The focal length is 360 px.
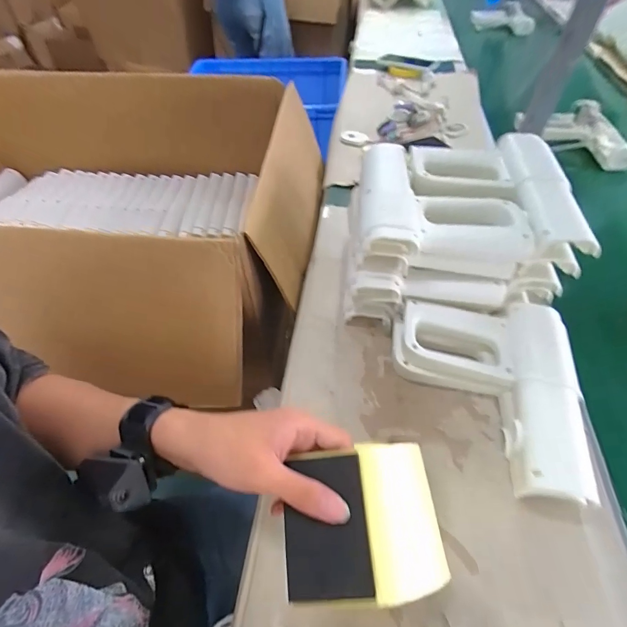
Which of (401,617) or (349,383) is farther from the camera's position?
(349,383)

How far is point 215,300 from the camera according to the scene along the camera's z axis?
1.400ft

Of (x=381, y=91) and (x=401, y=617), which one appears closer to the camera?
(x=401, y=617)

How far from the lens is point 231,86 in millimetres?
702

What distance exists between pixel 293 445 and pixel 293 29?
199.4 centimetres

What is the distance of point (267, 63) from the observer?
128.8cm

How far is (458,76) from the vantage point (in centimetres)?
102.8

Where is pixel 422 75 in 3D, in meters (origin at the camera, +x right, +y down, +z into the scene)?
(0.303, -0.662, 1.014)

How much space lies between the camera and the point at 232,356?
461 mm

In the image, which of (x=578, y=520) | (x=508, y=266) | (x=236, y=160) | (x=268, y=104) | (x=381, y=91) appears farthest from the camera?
(x=381, y=91)

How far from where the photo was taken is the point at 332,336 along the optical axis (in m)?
0.48

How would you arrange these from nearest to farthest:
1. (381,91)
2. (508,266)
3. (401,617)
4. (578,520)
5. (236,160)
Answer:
1. (401,617)
2. (578,520)
3. (508,266)
4. (236,160)
5. (381,91)

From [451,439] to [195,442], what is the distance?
0.27 meters

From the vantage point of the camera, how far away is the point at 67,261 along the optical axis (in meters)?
0.41

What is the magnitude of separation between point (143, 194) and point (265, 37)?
116.6 centimetres

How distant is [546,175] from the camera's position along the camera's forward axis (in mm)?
424

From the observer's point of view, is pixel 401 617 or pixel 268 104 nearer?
pixel 401 617

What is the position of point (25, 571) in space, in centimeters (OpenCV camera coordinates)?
(-20.2, 18.0, 25.4)

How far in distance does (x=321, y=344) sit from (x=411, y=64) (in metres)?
0.98

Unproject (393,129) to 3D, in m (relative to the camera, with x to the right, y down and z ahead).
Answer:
(0.186, -0.429, 0.846)

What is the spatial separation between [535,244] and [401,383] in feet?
0.69

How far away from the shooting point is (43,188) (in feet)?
2.72

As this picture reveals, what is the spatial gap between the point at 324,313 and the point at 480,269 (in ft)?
0.66
